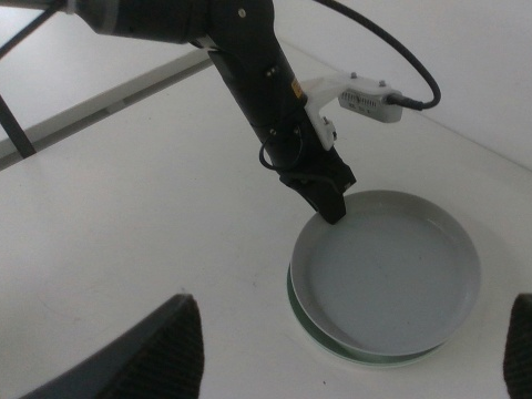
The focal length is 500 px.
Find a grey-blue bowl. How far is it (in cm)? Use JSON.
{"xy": [390, 272], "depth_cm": 54.2}
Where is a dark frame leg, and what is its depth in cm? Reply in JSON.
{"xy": [2, 105], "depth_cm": 63.1}
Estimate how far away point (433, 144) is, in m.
0.690
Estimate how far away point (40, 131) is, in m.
0.736
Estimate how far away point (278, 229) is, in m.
0.589
